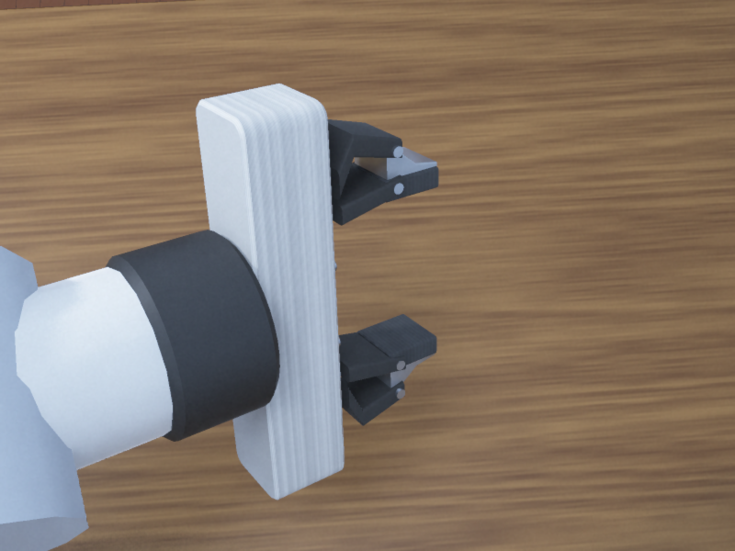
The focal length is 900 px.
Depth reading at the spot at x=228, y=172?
31.3 centimeters.

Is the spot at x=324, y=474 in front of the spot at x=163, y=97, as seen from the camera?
Yes.

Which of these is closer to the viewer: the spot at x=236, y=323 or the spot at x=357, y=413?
The spot at x=236, y=323.

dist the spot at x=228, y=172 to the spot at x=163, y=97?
31.8 centimeters.

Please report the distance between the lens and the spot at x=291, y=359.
34.4 centimeters.

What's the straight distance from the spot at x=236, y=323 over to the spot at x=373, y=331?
10.5 centimeters.

